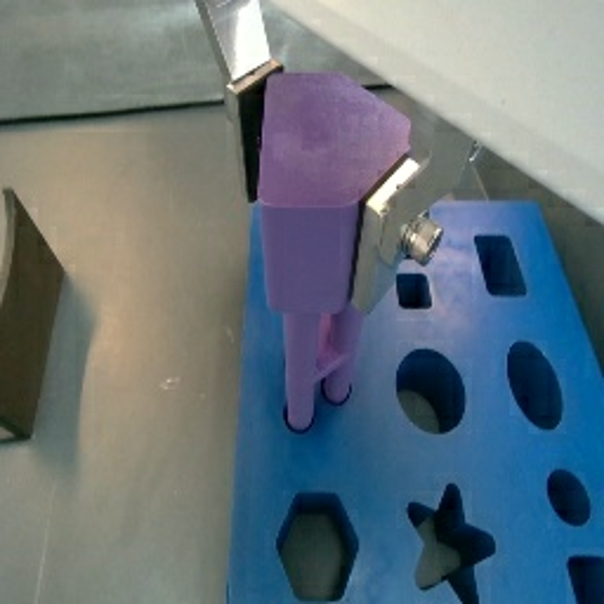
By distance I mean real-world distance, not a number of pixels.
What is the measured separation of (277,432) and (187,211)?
212 mm

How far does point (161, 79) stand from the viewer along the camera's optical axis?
419 millimetres

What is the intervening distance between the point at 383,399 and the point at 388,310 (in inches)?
1.97

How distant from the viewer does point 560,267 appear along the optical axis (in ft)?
0.88

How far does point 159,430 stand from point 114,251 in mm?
145

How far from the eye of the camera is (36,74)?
41.0 centimetres

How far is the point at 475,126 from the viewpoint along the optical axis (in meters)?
0.07

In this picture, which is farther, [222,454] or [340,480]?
[222,454]

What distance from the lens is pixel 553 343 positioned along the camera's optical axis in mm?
242

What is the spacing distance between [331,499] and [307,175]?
151mm

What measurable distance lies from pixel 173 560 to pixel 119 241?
0.22 m

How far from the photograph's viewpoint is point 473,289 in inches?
10.27

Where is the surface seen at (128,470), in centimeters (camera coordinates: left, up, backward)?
(11.7, -8.9, -25.8)

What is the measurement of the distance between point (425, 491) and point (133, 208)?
0.32 meters

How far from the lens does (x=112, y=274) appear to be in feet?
1.08

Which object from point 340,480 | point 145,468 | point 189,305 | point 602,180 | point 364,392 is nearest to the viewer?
point 602,180

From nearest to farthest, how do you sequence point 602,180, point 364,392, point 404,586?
point 602,180, point 404,586, point 364,392

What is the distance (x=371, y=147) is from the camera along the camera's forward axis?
0.12 meters

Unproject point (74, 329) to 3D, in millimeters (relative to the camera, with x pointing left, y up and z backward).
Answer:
(185, -17, -306)

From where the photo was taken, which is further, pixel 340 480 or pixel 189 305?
pixel 189 305

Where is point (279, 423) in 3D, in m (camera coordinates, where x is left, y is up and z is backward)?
(0.009, -0.055, -0.220)

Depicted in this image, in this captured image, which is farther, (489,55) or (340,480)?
(340,480)

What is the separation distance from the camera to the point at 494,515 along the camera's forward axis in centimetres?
19.8
